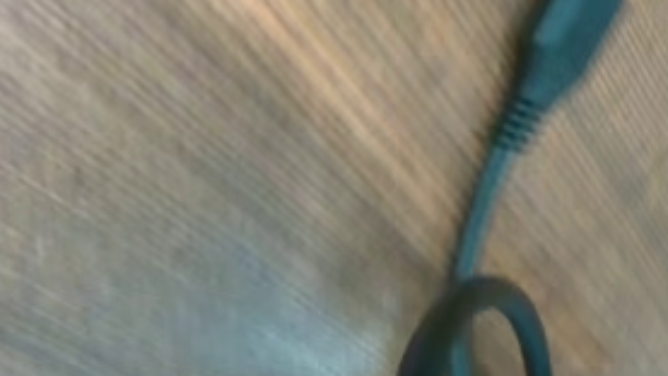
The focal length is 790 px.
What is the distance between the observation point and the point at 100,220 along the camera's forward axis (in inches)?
5.57

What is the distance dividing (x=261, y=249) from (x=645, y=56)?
113mm

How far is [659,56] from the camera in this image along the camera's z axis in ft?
0.67

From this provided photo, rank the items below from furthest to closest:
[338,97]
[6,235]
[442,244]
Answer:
[442,244] → [338,97] → [6,235]

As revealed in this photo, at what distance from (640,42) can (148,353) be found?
0.462 ft

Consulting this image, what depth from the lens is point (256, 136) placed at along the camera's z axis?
0.499 feet

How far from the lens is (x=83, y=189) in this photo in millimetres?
139

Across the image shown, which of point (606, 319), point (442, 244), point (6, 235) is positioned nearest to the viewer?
point (6, 235)

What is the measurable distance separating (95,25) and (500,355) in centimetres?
12.8

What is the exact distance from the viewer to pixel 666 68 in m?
0.20

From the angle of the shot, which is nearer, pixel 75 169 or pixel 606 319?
pixel 75 169

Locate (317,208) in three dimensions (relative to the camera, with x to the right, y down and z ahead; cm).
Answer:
(-0.3, 0.4, 16.3)

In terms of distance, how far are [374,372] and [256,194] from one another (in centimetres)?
5.5

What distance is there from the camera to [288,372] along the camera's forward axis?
169 millimetres

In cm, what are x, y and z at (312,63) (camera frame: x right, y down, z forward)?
(-0.4, -2.4, 15.4)

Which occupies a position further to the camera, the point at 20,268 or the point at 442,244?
the point at 442,244

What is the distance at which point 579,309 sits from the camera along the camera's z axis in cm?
21.2

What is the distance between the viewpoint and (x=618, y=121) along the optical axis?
0.660ft

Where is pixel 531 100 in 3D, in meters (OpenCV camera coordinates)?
(0.046, -0.020, 0.180)

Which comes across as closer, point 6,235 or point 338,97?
point 6,235

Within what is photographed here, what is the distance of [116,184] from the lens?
141mm

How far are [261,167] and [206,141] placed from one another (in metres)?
0.01
